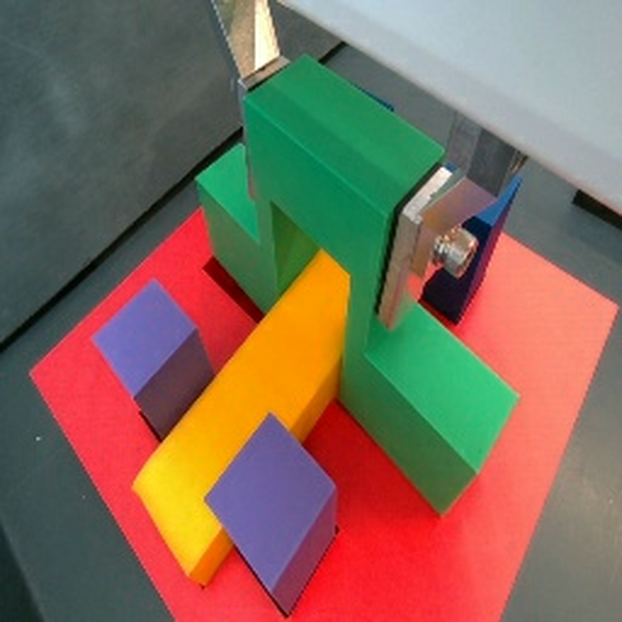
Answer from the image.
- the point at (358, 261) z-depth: 129mm
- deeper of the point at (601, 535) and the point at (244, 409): the point at (601, 535)
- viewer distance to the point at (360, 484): 172mm
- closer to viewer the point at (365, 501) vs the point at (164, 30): the point at (365, 501)
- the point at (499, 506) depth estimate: 164mm
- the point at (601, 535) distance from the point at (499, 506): 89mm
